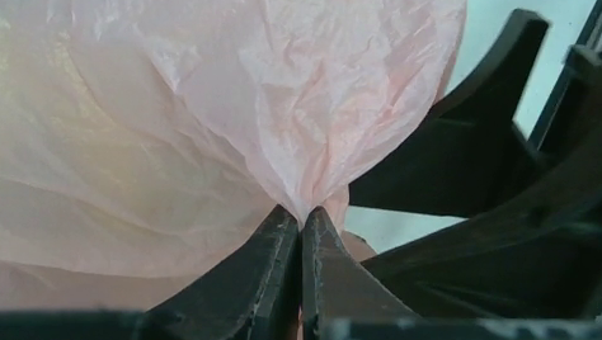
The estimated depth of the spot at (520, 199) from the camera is 16.6 centimetres.
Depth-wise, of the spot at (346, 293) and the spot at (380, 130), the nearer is the spot at (346, 293).
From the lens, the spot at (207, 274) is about 9.5 centimetres away.
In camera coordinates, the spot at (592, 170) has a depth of 15.1 centimetres.
